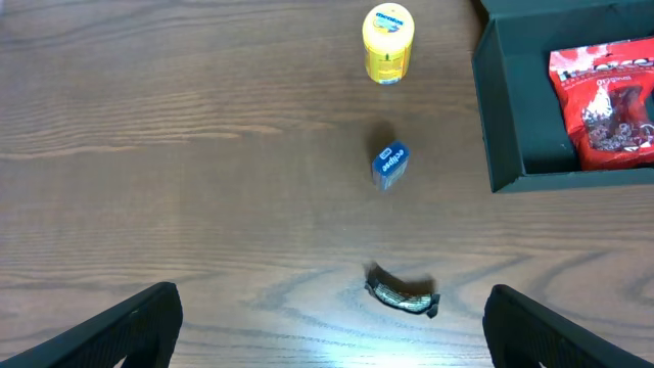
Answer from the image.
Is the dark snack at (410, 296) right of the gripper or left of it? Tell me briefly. Right.
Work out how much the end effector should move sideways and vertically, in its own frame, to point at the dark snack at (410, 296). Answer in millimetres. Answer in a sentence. You'd move 87 mm right and 191 mm down.
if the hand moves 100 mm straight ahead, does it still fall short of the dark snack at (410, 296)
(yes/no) Yes.
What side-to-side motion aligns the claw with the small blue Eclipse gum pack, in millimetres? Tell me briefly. Probably 62 mm right.
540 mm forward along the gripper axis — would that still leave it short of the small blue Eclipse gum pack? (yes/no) No.
